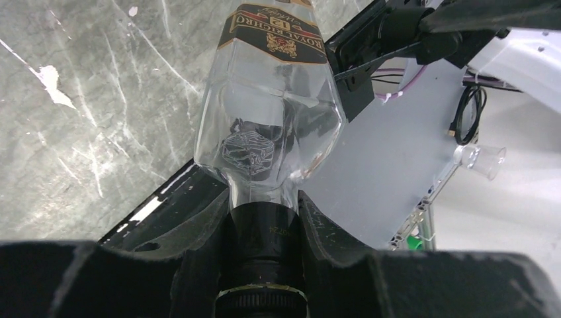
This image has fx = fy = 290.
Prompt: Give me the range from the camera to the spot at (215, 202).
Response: 4.7 in.

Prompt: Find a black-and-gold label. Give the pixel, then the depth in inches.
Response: (274, 30), 6.0 in

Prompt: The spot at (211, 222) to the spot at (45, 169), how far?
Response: 8.2 in.

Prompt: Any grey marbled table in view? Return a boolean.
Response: True

